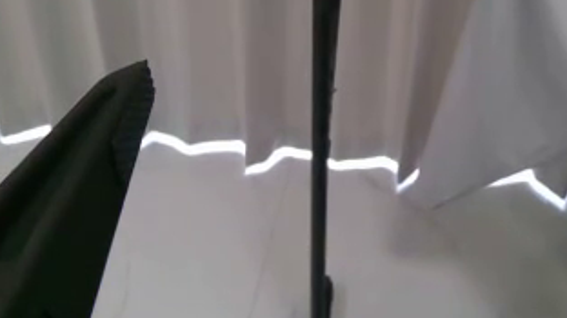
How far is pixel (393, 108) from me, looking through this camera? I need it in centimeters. I'd say 155.3 centimeters.
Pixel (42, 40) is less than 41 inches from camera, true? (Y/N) N
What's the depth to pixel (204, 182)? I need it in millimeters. Pixel (204, 182) sits about 1591 millimeters away.
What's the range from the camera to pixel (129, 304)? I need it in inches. Its depth is about 51.4 inches.
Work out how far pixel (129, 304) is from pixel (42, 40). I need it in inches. Around 28.2 inches.
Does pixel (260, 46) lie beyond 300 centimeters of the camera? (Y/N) N
